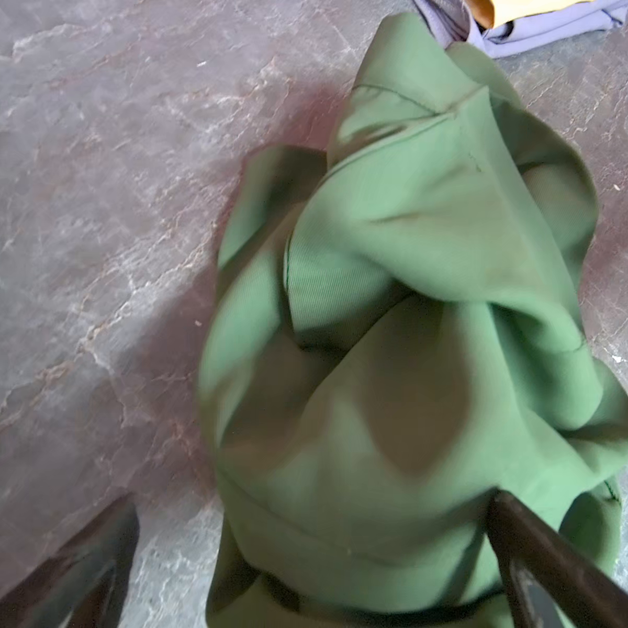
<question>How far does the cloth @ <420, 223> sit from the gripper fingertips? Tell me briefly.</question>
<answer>3.5 inches, roughly.</answer>
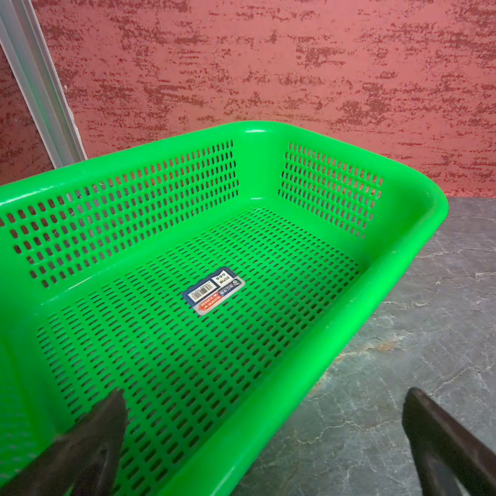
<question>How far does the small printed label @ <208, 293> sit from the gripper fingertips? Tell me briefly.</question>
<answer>7.1 inches, roughly.</answer>
